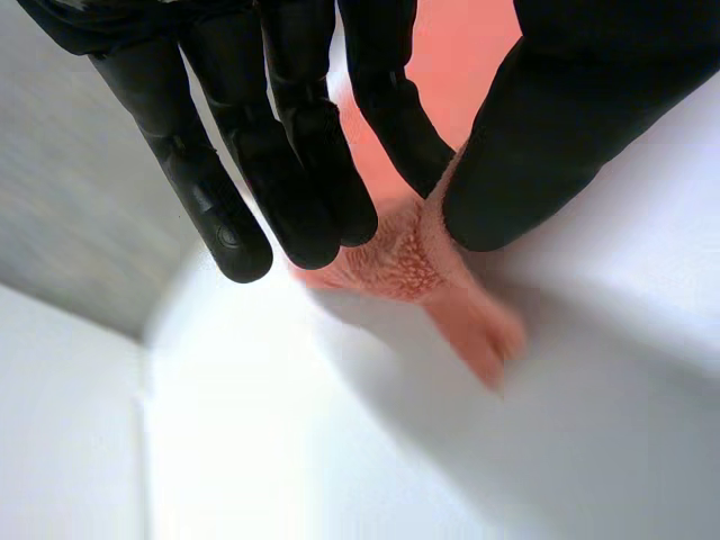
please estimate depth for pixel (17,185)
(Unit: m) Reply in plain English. The z-distance from the camera to pixel (17,185) is 0.503 metres.
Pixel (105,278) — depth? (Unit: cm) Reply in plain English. From the lens, pixel (105,278) is about 57.4 centimetres away.
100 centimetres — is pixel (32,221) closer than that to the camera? yes
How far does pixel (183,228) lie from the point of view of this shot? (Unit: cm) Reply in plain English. Seen from the camera, pixel (183,228) lies at a depth of 60.0 centimetres.
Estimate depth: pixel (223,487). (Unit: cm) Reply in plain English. Pixel (223,487) appears at a camera distance of 34.4 centimetres.
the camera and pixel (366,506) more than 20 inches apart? no
